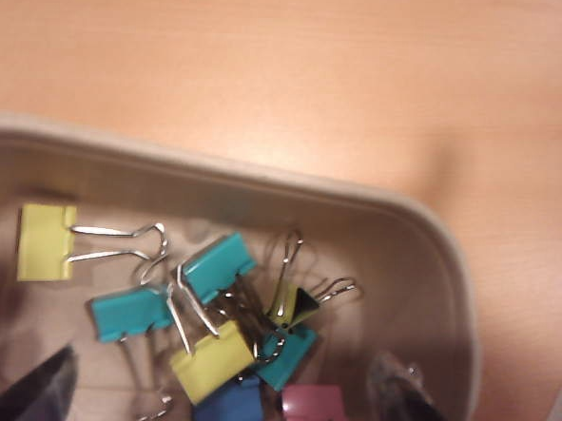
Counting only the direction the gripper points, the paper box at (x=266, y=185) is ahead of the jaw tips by 7 cm.
